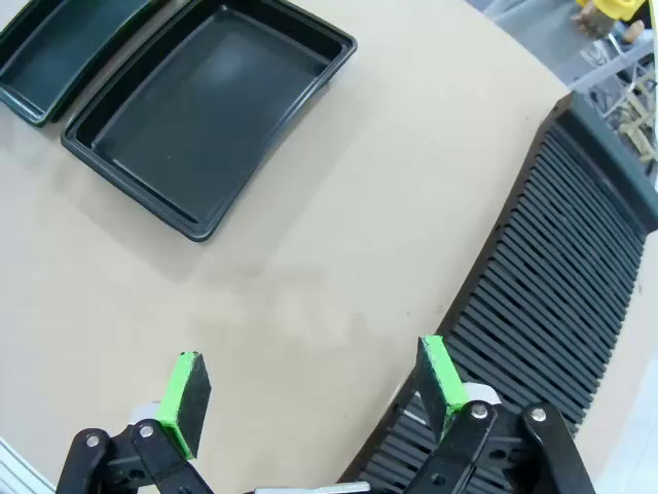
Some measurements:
1. Distance between the surface at (17,352) and the surface at (28,278) please
a: 1.3 in
b: 2.3 in
b
2. does the surface at (28,278) sit further than 5 in away from the lens
a: Yes
b: No
a
3. Find the distance between the surface at (589,181) and the surface at (41,408).
a: 20.1 in
b: 10.8 in
c: 37.2 in
a
4. depth from camera for the surface at (17,352)
a: 8.0 in
b: 4.4 in
c: 26.2 in
d: 14.5 in
a
5. How much is the distance from the surface at (629,317) to the surface at (403,309)?
a: 2.8 in
b: 5.6 in
c: 11.2 in
c
